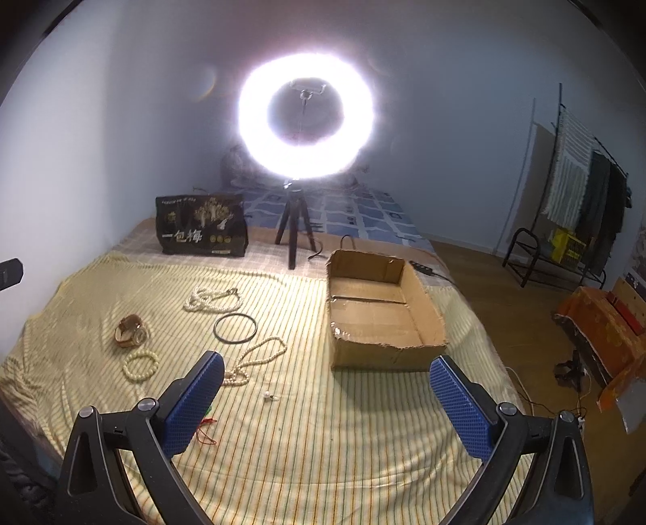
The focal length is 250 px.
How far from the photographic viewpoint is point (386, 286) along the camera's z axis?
530 millimetres

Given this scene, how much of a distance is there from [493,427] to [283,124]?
0.566 metres

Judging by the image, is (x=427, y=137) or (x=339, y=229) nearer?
(x=339, y=229)

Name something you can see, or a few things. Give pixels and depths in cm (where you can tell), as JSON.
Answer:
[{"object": "pearl necklace", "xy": [259, 360]}, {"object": "red-and-green cord", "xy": [204, 422]}, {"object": "small earring", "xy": [269, 397], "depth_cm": 28.4}, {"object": "clothes rack", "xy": [573, 226]}, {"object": "open cardboard box", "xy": [380, 311], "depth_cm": 45.5}]

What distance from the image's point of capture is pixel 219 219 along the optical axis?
533 mm

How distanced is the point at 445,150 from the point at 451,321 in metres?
1.647

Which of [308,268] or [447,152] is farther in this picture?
[447,152]

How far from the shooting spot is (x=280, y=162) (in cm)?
48.9

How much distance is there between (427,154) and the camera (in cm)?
156.1

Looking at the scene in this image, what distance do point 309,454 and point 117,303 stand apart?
43.6 centimetres

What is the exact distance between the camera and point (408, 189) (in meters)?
1.723

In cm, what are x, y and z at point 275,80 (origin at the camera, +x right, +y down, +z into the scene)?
(-10.0, -41.1, 38.1)

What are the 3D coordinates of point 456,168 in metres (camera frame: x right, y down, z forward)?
(1.020, -0.871, 1.589)

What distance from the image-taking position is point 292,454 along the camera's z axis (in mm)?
224

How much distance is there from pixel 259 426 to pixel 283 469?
6.1cm

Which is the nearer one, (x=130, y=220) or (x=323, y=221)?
(x=130, y=220)

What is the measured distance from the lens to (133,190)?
1.912 ft

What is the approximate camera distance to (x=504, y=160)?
147.0 centimetres
